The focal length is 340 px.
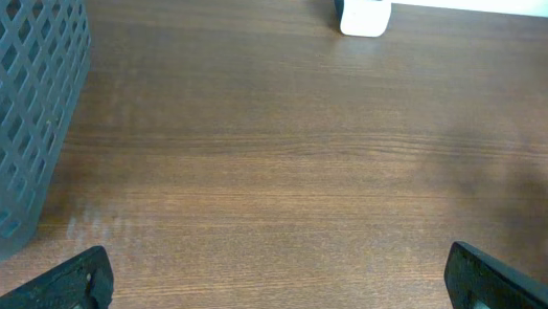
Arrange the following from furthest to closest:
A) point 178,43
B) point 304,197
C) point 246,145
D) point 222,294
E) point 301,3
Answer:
1. point 301,3
2. point 178,43
3. point 246,145
4. point 304,197
5. point 222,294

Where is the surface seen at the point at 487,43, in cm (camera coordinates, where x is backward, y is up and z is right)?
(-68.7, 23.2, 44.8)

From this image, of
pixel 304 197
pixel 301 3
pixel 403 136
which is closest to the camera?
pixel 304 197

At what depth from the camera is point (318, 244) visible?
0.39m

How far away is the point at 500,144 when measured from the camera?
0.52 m

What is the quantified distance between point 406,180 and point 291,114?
18.6 cm

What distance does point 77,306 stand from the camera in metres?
0.09

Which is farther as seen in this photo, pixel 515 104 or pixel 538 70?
pixel 538 70

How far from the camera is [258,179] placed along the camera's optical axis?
431mm

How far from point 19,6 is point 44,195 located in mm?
188

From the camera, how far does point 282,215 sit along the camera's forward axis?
407 millimetres

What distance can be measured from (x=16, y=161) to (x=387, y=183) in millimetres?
406

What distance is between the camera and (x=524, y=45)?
0.70 metres

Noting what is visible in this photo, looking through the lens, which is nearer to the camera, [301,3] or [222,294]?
[222,294]

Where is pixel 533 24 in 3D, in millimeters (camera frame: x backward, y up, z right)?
(-759, 302, 606)

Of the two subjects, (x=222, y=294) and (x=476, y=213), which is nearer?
(x=222, y=294)

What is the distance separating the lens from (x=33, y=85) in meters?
0.32

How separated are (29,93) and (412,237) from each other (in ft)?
1.42

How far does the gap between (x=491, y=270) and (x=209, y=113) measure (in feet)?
1.45

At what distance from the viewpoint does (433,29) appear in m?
0.69

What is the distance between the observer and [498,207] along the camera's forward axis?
1.476 feet

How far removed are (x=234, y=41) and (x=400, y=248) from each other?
1.380ft

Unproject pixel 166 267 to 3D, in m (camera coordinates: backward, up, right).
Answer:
(-0.356, -0.117, -0.111)
